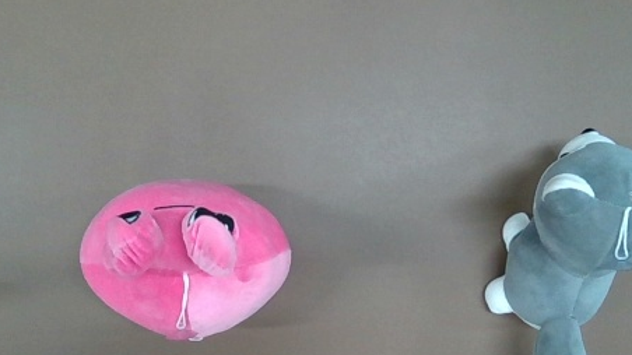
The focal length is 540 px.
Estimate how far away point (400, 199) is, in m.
0.592
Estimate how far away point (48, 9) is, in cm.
55.7
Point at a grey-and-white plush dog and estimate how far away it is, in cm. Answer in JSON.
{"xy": [587, 248], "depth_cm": 46.4}
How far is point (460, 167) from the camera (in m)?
0.591
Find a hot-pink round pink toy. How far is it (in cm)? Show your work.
Pixel: (182, 262)
Opposite edges: (98, 212), (269, 298)
Span in the image = √((269 − 98)² + (298 − 212)²) = 191 px
Actual span ≈ 16.6 cm
Distance from the camera = focal length × actual span / span in the image = 540 × 16.6 / 191 = 46.9 cm
